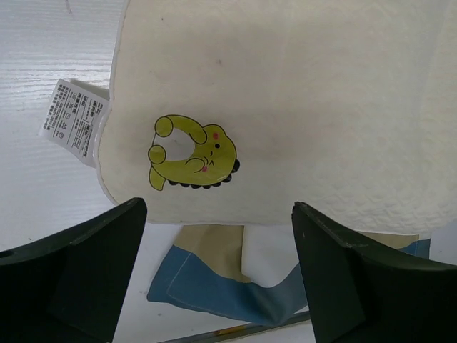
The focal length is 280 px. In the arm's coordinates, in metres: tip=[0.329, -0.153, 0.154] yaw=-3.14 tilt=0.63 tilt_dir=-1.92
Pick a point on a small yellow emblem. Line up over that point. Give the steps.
Small yellow emblem: pixel (193, 152)
Where the gripper would land: (202, 175)
Gap right in the image ~ -0.006 m
Gap up in the image ~ 0.017 m
Image right, in the arm's axes = (cos(yaw), sin(yaw)) = (cos(-3.14), sin(-3.14)) = (-1.000, -0.002)
Image up, in the arm's axes = (-sin(yaw), cos(yaw)) = (0.002, -1.000)
Move = gap right * image right + gap up * image up = -0.006 * (-1.000, -0.002) + 0.017 * (0.002, -1.000) = (0.006, -0.017) m
New position = tip + move = (0.329, -0.153) + (0.006, -0.017) = (0.335, -0.170) m
Distance to move = sqrt(0.006**2 + (-0.017)**2) = 0.018 m
Lined up before the move (within 0.02 m)? 0.018 < 0.02, so yes
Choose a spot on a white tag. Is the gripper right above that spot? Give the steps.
White tag: pixel (74, 121)
Where the gripper would land: (202, 175)
Gap right in the image ~ -0.093 m
Gap up in the image ~ 0.035 m
Image right, in the arm's axes = (cos(yaw), sin(yaw)) = (cos(-3.14), sin(-3.14)) = (-1.000, -0.002)
Image up, in the arm's axes = (-sin(yaw), cos(yaw)) = (0.002, -1.000)
Move = gap right * image right + gap up * image up = -0.093 * (-1.000, -0.002) + 0.035 * (0.002, -1.000) = (0.093, -0.035) m
New position = tip + move = (0.329, -0.153) + (0.093, -0.035) = (0.422, -0.188) m
Distance to move = sqrt(0.093**2 + (-0.035)**2) = 0.099 m
Lined up (within 0.02 m)? 0.099 >= 0.02, so no
